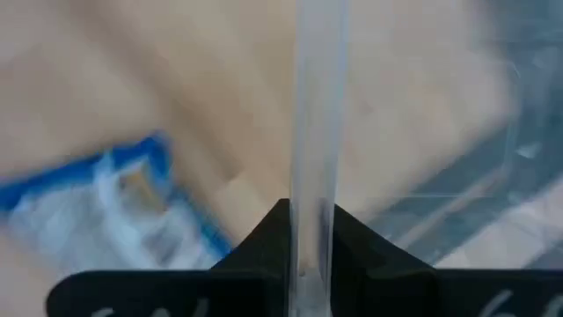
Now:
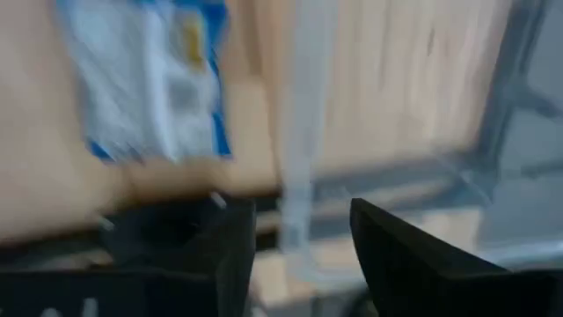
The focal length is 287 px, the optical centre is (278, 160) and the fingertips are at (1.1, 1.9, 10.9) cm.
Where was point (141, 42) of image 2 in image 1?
[100, 221]
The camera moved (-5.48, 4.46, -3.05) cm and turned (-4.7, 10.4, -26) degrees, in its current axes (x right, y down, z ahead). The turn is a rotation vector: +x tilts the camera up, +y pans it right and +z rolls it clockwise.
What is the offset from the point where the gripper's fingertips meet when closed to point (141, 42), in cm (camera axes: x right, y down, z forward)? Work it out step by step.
Same point in image 1: (100, 221)
Lens distortion: small
With the camera's turn undone = (100, 221) rotated by (4.7, -10.4, 26) degrees = (15, 96)
Disparity in x = 15 - 141 = -126 px
Pixels from centre = 15 - 278 = -263 px
Depth = (focal length * move right - pixels from centre * move ahead) / disparity = (287 * (-5.48) - (-263) * (-3.05)) / (-126) = (-1572.76 - 802.15) / (-126) = -2374.91 / (-126) = 18.8 cm
Right of the camera = (x - centre x) * depth / focal length = (141 - 278) * 18.8 / 287 = -9.0 cm
Down from the camera = (y - centre y) * depth / focal length = (42 - 160) * 18.8 / 287 = -7.7 cm
From the fingertips = (right, down, depth) - fingertips = (-9.0, -7.7, 18.8) - (1.1, 1.9, 10.9) = (-10.1, -9.6, 7.9) cm
Is that point where the fingertips would close? no
